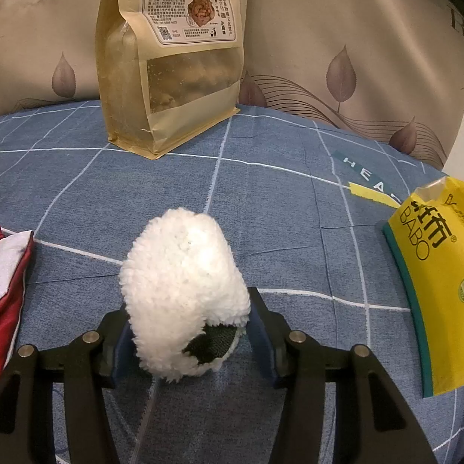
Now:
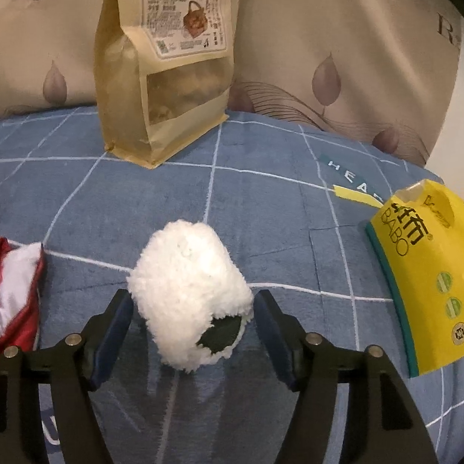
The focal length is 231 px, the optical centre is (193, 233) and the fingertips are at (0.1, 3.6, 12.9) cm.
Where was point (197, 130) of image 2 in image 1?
[205, 122]
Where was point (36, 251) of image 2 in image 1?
[24, 239]
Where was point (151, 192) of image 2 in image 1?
[150, 183]
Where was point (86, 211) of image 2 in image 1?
[81, 201]
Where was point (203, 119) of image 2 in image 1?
[211, 111]
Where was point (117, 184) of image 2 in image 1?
[116, 175]
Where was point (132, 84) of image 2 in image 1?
[132, 70]
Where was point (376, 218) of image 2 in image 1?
[394, 218]
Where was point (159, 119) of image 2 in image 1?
[162, 108]
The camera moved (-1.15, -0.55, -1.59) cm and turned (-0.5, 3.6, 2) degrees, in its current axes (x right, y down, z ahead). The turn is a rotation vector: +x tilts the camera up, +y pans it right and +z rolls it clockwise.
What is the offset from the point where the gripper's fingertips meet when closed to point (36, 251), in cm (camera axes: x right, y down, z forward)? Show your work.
Match in image 1: (24, 239)
Lens distortion: too large to triangulate
Depth by eye: about 13.6 cm
Right of the camera: about -11.2 cm
Down from the camera: about 1.3 cm
Offset = (right, down, depth) - fingertips = (-11.2, 1.3, 13.6) - (0.1, 3.6, 12.9) = (-11.3, -2.3, 0.7) cm
If I closed now, would that point be between the fingertips? no
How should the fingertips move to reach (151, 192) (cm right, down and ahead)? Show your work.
Match in image 1: (150, 183)
Lens distortion: small
Corrected for the turn = (150, 183) rotated by (0.5, -3.6, -2) degrees = (133, 182)
Disparity in x = 133 - 151 = -18 px
Pixels from centre = 133 - 193 = -60 px
Depth = (focal length * move right - pixels from centre * move ahead) / disparity = (231 * (-1.15) - (-60) * (-1.59)) / (-18) = (-265.65 - 95.4) / (-18) = -361.05 / (-18) = 20.1 cm
Right of the camera = (x - centre x) * depth / focal length = (151 - 193) * 20.1 / 231 = -3.7 cm
Down from the camera = (y - centre y) * depth / focal length = (192 - 233) * 20.1 / 231 = -3.6 cm
Offset = (right, down, depth) - fingertips = (-3.7, -3.6, 20.1) - (0.1, 3.6, 12.9) = (-3.8, -7.2, 7.2) cm
If I closed now, would that point be between the fingertips? no
